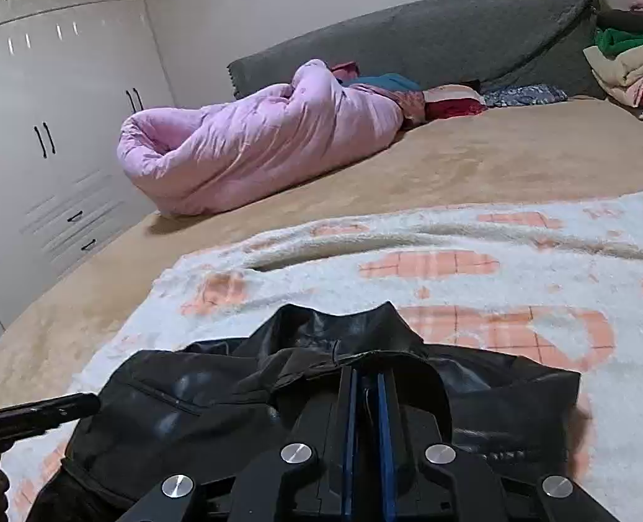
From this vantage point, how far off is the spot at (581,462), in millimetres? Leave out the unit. 181
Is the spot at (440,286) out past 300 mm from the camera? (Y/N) Y
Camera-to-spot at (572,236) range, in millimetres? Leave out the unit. 406
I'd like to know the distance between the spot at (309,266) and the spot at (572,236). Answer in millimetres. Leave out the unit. 374
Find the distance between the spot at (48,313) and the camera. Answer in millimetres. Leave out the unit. 919
